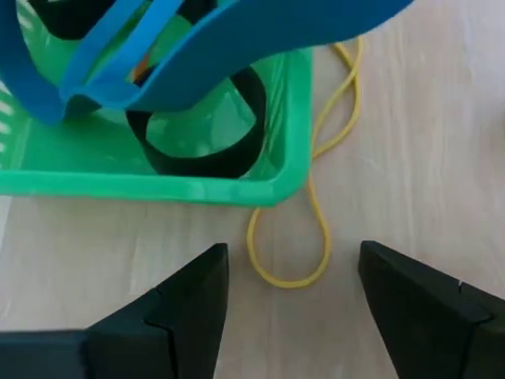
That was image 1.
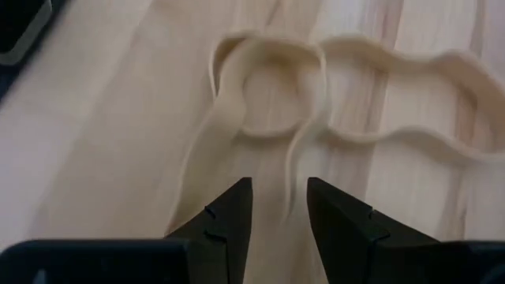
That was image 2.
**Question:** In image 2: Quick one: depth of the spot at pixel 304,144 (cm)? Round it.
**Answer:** 13

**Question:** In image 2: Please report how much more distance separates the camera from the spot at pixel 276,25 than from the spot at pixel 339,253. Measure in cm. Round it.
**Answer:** 7

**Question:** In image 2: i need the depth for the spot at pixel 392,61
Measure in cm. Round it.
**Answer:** 14

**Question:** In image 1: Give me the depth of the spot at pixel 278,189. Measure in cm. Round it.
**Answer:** 6

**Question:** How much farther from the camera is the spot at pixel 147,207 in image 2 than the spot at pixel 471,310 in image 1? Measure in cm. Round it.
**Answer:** 6

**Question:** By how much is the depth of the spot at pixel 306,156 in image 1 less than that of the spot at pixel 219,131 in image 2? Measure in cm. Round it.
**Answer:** 6

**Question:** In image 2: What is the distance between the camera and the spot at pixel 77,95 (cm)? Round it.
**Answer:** 14

